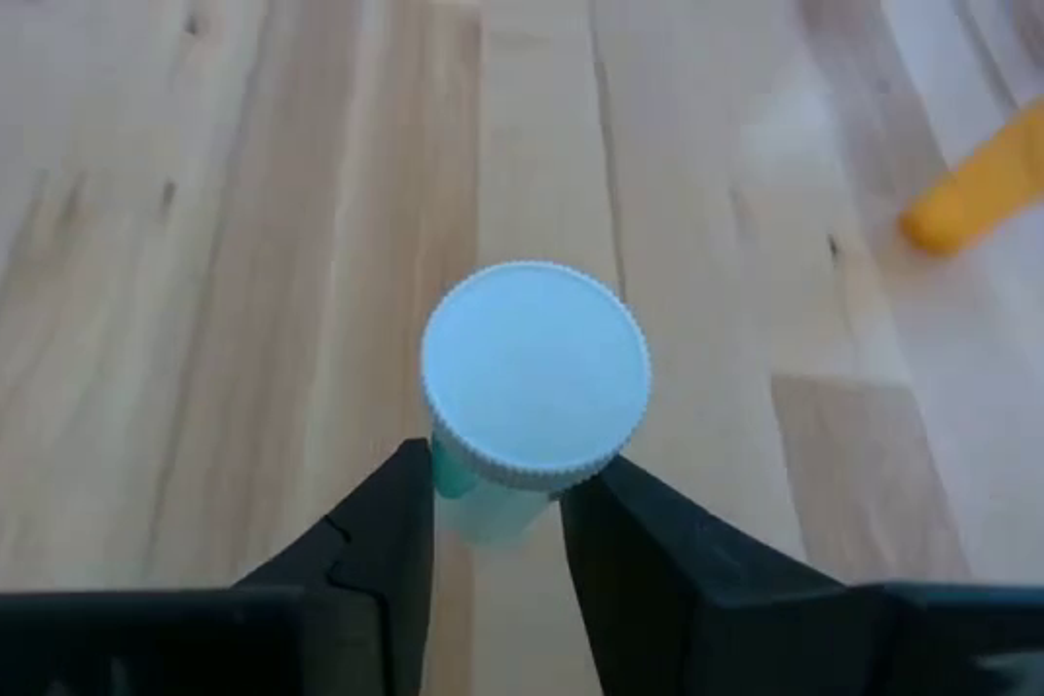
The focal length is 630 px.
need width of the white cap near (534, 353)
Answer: Maybe 2.6 cm.
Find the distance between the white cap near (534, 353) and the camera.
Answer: The camera is 7.3 cm from the white cap near (534, 353).
